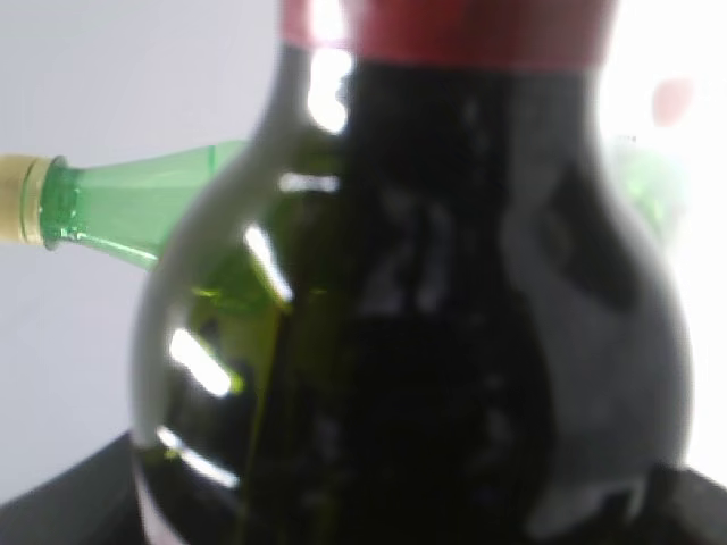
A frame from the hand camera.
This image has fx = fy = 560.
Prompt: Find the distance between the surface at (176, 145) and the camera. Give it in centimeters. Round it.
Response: That's 41 cm.

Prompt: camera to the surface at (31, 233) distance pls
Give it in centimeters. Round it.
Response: 19 cm or so.

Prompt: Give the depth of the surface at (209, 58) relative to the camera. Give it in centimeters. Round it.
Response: About 40 cm from the camera.

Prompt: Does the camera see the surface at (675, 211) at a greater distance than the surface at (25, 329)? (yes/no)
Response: no

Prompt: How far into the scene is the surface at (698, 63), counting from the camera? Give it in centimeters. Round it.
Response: About 21 cm from the camera.

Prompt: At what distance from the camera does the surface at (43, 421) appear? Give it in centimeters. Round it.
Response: About 44 cm.

